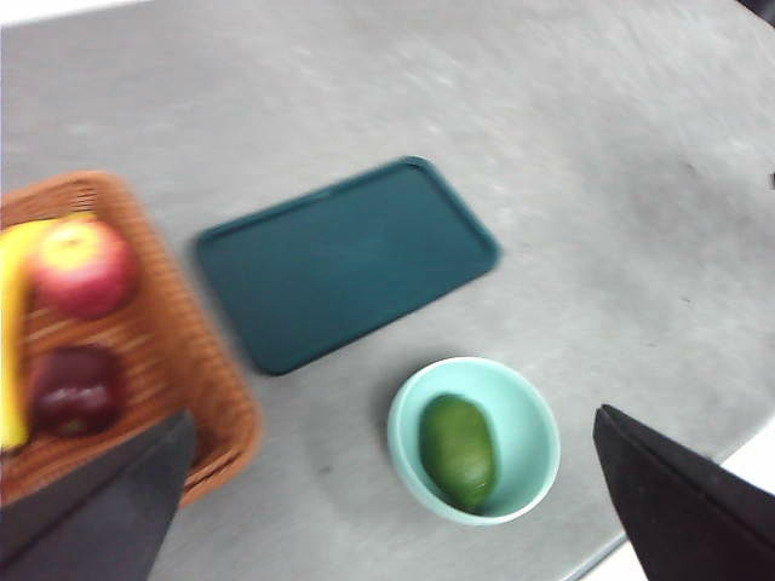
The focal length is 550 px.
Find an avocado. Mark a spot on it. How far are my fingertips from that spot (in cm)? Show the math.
Where the fingertips would meet: pixel (400, 422), depth ≈ 12.3 cm
Avocado: pixel (455, 441), depth ≈ 40.0 cm
Ahead = object depth - fingertip depth = 40.0 - 12.3 = 27.7 cm
Right of the fingertips ≈ 4.2 cm
Down from the fingertips ≈ 8.0 cm
Total distance = √(ahead² + right² + down²) = √(27.7² + 4.2² + 8.0²) = 29.1 cm
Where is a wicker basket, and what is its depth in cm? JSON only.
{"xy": [178, 368], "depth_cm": 43.0}
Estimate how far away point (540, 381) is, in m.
0.485
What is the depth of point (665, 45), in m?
0.788
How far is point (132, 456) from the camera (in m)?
0.099
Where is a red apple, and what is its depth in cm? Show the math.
Position in the image: (85, 266)
Edge pixels: (63, 312), (107, 223)
Span in pixels = √((107 - 63)² + (312 - 223)²) = 99 px
Physical span ≈ 7.5 cm
Distance = focal length × physical span / span in pixels = 550 × 7.5 / 99 = 41.7 cm
